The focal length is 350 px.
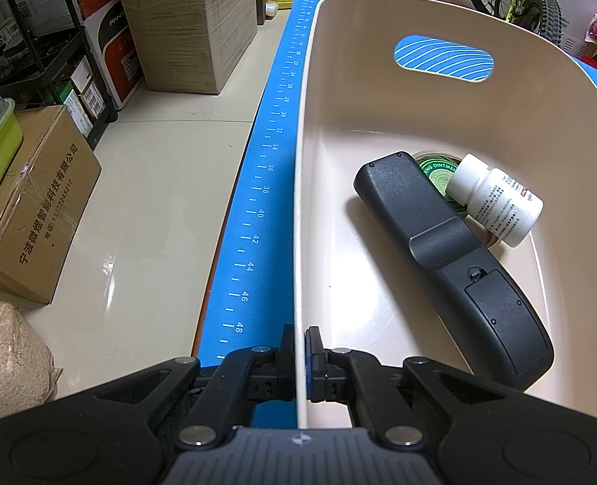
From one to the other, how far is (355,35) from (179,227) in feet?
2.068

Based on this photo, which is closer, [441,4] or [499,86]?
[441,4]

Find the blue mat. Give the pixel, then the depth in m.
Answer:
(264, 206), 0.235 m

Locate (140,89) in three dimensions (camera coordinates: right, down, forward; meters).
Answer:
(-0.509, -0.496, 0.970)

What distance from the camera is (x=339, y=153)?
10.41 inches

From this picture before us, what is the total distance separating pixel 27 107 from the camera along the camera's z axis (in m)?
0.636

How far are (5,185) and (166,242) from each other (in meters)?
0.390

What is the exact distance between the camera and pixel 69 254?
0.711 metres

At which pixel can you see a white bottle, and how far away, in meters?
(495, 199), 0.193 meters

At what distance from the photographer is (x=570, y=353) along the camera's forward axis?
0.182 meters

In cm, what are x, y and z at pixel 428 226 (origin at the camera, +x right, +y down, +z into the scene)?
(7.7, -1.0, 19.6)

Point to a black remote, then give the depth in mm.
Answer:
(443, 258), 183 mm

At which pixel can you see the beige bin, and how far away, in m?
(584, 206), 0.187 m

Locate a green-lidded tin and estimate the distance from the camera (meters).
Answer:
(436, 173), 0.237 meters

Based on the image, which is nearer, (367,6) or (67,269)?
(367,6)

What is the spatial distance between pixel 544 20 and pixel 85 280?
113.3 cm

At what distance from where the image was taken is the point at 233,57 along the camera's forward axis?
961 mm

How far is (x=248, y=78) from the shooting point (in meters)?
0.985

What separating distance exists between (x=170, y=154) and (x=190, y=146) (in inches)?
2.23

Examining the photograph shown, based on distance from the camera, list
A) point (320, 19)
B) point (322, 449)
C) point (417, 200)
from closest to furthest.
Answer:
1. point (322, 449)
2. point (320, 19)
3. point (417, 200)

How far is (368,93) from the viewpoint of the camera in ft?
0.819

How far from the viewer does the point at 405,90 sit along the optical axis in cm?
24.7
